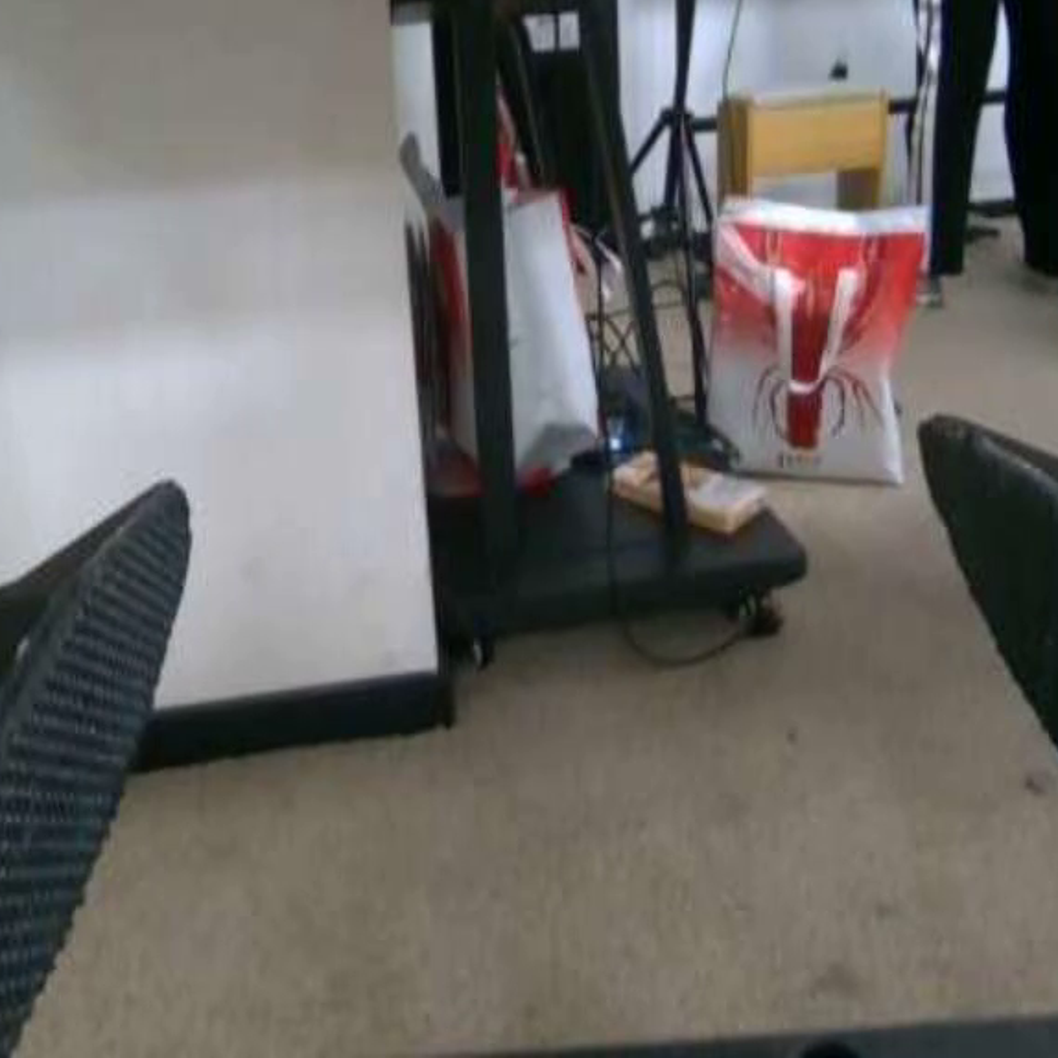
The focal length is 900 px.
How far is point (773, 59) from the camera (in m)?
2.912
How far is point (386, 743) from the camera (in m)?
0.929
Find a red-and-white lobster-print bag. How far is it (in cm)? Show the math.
Pixel: (815, 286)
Opposite edges: (714, 335), (898, 345)
Size in the image = √((898 - 714)² + (345 - 335)²) = 184 px
Physical size ≈ 26.0 cm
Distance from the camera = focal length × physical size / size in the image = 900 × 26.0 / 184 = 127.2 cm
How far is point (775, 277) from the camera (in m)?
1.342
